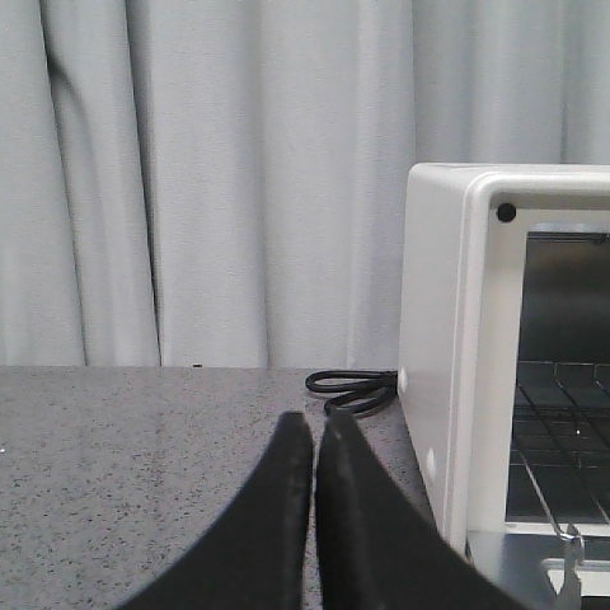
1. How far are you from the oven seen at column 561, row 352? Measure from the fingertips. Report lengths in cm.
35.1 cm
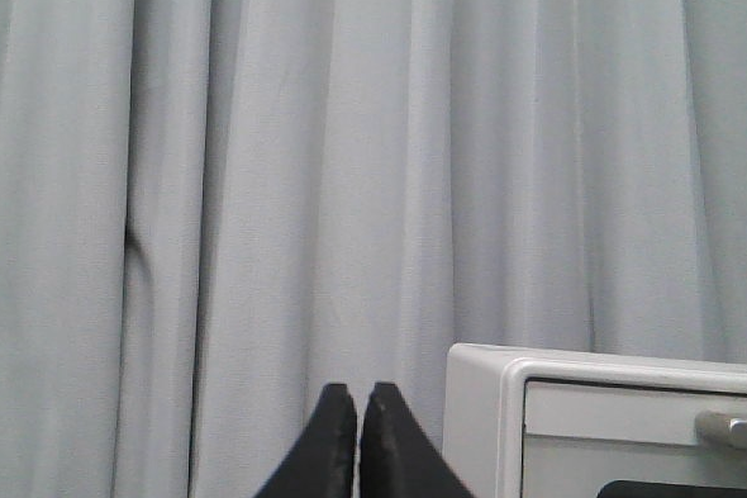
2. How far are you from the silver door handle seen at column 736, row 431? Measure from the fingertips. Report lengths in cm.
23.1 cm
